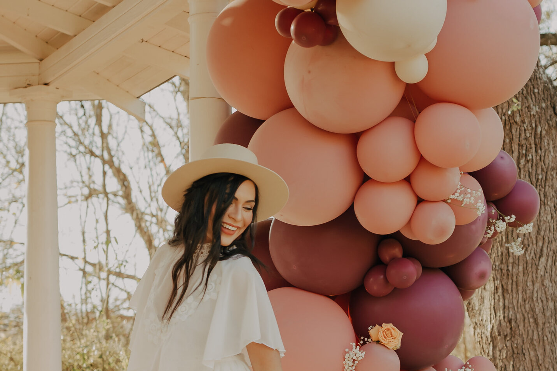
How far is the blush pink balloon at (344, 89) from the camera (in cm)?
340.4
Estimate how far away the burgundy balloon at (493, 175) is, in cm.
395.9
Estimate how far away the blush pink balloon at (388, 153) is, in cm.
346.7
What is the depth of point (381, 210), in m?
3.502
